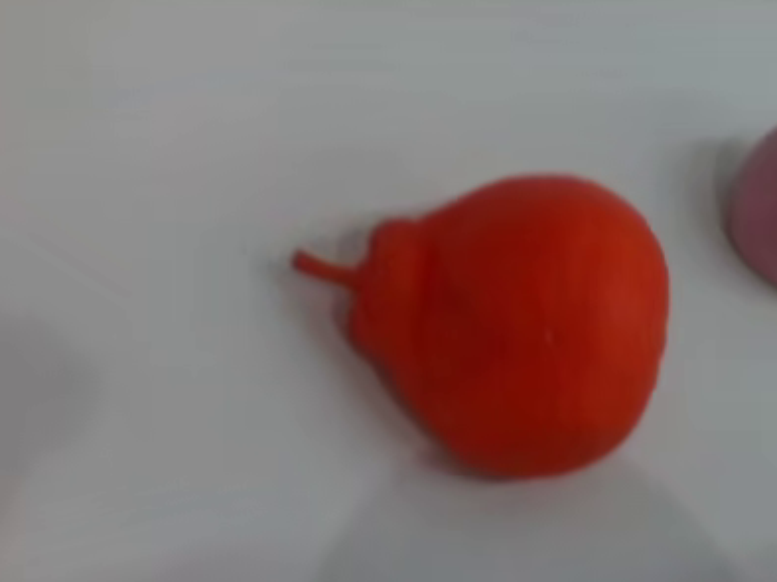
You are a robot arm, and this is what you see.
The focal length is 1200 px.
Can you tell whether the red pear-shaped toy fruit is broader than 6 cm? True or false?
True.
Estimate the camera's range to the red pear-shaped toy fruit. I need it in cm. Digits only.
30.3
